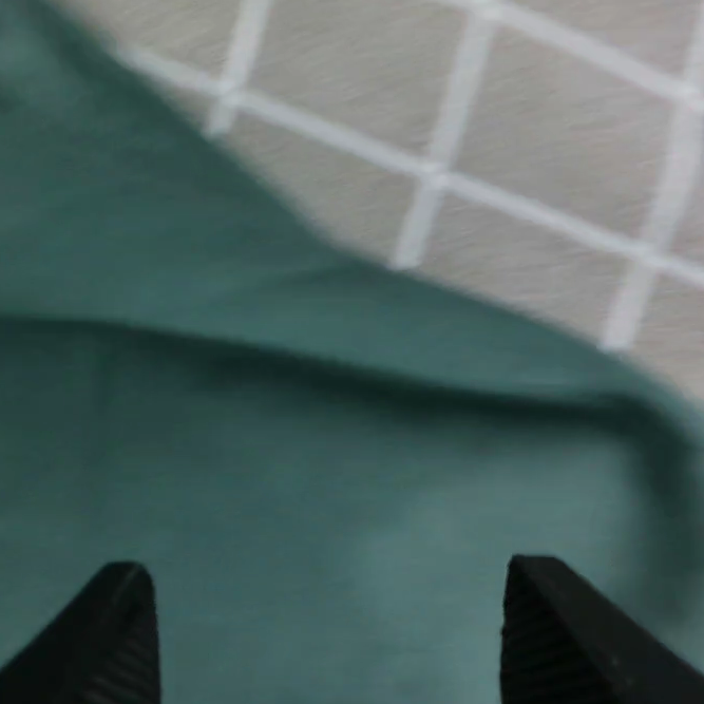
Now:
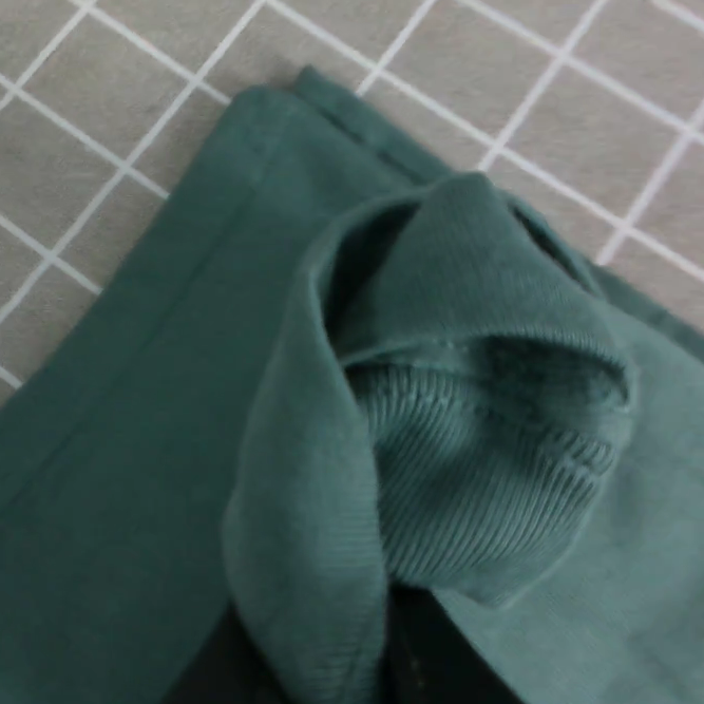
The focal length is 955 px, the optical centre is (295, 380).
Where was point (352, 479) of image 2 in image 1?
moved
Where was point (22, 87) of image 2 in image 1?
out of view
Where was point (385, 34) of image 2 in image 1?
out of view
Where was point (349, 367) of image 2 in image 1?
moved
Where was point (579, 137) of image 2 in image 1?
out of view
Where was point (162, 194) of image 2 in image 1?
out of view
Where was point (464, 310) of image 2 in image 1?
moved
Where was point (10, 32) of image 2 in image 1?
out of view
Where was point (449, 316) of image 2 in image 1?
moved
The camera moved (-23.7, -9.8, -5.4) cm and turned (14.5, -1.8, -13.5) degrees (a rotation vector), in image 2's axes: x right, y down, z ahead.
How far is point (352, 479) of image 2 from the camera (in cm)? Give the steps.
Match in image 1: it moved, so can't triangulate
Depth ≈ 9.7 cm
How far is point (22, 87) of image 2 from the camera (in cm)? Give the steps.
Match in image 1: out of view, so can't triangulate
Depth ≈ 34.6 cm
